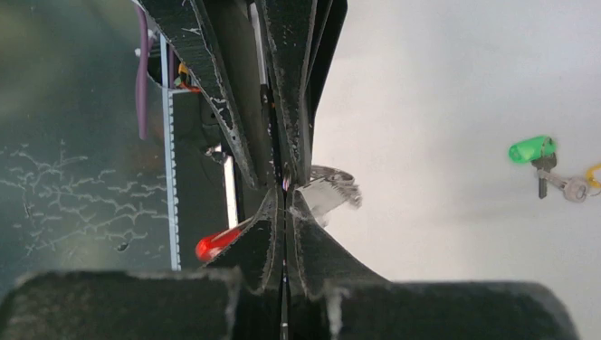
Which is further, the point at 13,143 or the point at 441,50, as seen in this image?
the point at 13,143

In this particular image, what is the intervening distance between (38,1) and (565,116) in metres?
0.670

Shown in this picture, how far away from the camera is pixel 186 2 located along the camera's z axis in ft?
0.336

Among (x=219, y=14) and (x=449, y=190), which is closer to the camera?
(x=219, y=14)

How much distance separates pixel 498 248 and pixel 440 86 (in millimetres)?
185

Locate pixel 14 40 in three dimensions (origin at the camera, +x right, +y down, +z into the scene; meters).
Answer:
(-0.383, -0.174, 0.500)

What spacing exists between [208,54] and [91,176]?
41.6 cm

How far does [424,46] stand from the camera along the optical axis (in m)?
0.451

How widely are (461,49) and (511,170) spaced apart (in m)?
0.147

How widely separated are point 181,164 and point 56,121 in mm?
177

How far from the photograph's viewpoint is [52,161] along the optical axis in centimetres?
46.9

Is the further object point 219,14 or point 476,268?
point 476,268

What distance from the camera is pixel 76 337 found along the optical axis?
30 mm

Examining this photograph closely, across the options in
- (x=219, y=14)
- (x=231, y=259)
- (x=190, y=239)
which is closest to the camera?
(x=231, y=259)

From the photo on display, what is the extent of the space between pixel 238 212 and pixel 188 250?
0.230 ft

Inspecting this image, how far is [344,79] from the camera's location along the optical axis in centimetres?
45.6

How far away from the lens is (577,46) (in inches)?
17.10

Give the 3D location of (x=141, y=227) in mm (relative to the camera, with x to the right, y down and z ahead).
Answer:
(-183, 66, 448)

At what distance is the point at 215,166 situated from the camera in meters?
0.450

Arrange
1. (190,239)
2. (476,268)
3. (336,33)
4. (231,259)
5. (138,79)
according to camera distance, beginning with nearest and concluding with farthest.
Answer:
(231,259) → (336,33) → (476,268) → (190,239) → (138,79)

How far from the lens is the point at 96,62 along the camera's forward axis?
48.3 centimetres

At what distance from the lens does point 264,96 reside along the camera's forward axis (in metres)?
0.134

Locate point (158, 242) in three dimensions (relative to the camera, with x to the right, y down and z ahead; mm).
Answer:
(-161, 83, 444)
